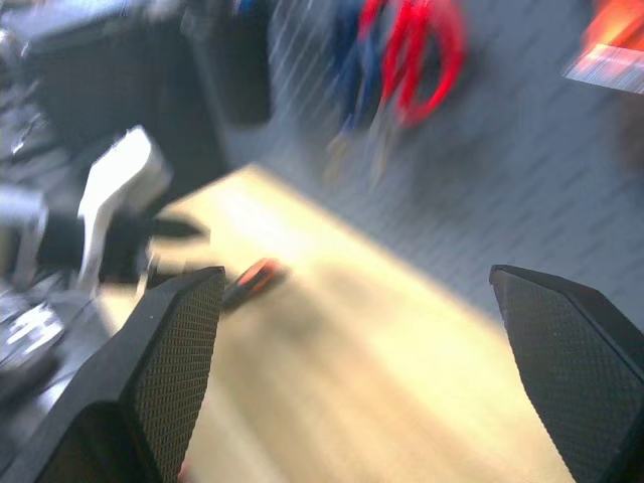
Which one is more distant from the lens: the surface at (328, 237) or the surface at (393, 31)? -> the surface at (328, 237)
Which one is more distant from the lens: the surface at (276, 359) or the surface at (569, 109)? -> the surface at (276, 359)
Which one is more distant from the lens: the surface at (271, 294) or the surface at (483, 243)? -> the surface at (271, 294)
Give the depth of the surface at (382, 405) relative to the camera. -> 316 millimeters
